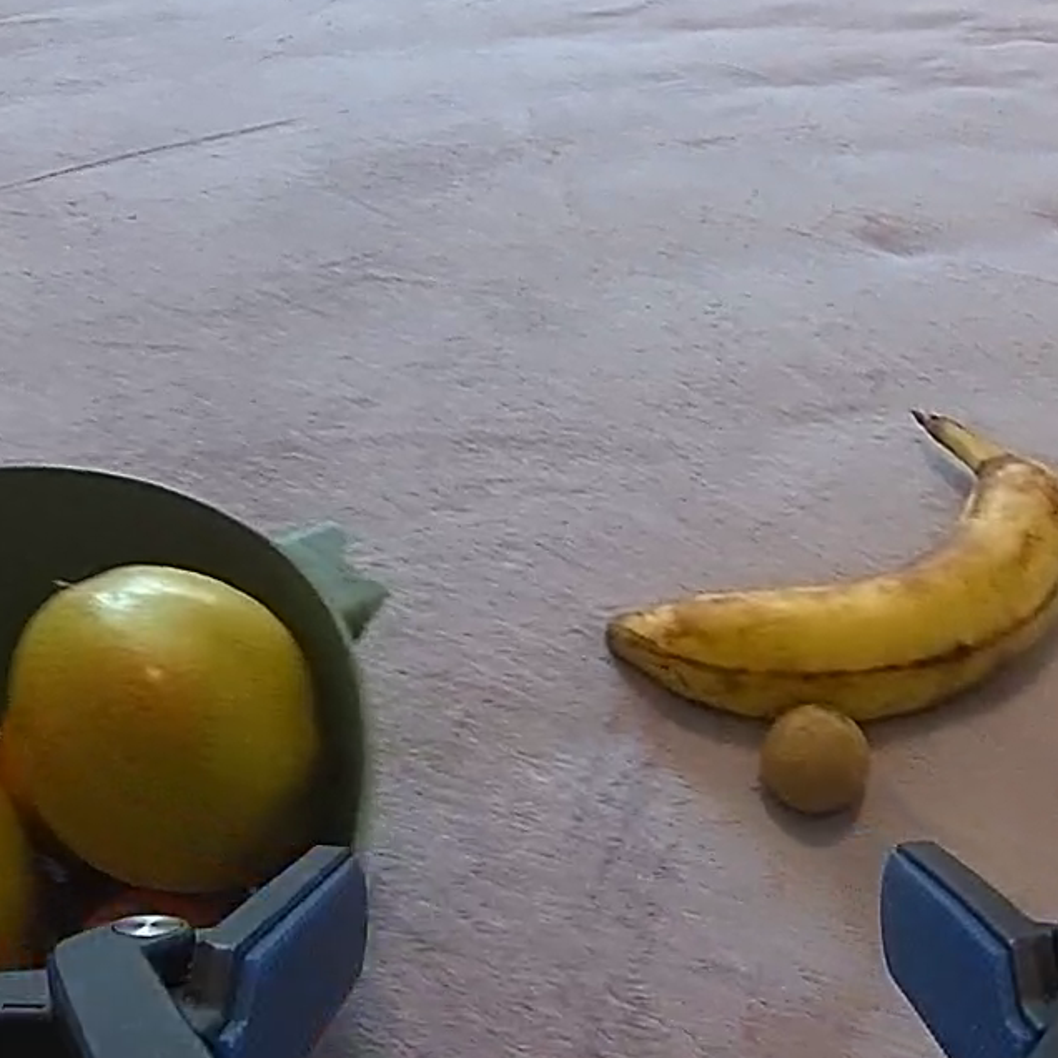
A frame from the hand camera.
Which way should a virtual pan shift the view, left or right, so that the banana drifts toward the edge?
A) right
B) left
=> B) left
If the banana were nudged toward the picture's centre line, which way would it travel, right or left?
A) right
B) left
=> B) left
